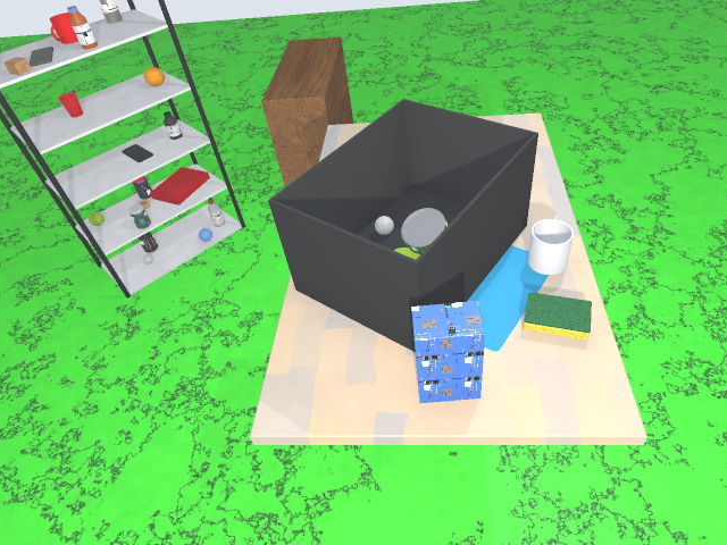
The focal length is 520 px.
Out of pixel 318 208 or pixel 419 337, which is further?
pixel 318 208

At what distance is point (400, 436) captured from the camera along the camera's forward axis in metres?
0.788

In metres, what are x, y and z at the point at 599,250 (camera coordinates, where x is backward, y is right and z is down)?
(-2.296, 1.061, -0.100)

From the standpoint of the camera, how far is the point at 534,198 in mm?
1152

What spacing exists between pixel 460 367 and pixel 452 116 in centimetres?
52.7

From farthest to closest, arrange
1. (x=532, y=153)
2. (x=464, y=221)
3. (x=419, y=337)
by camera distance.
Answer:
(x=532, y=153) → (x=464, y=221) → (x=419, y=337)

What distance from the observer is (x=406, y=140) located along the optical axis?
45.00 inches

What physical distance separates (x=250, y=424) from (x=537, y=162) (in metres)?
1.327

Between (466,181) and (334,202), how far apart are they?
0.976 ft

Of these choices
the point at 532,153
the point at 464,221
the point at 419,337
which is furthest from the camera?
the point at 532,153

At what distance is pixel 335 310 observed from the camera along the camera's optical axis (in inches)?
38.68

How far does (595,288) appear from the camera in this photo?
3.093 feet

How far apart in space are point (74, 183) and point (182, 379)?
94.7cm

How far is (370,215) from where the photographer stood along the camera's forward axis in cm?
114.2

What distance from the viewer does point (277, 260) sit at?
250.7 centimetres

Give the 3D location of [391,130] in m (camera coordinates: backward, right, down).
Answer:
(-1.084, 0.059, -0.297)

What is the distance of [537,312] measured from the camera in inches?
34.90

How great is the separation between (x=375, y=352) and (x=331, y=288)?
0.139 meters

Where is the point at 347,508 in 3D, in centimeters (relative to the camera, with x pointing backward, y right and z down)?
(-163.6, -5.0, 73.7)

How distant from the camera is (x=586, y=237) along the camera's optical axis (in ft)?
7.750

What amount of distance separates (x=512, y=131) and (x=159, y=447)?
63.48 inches
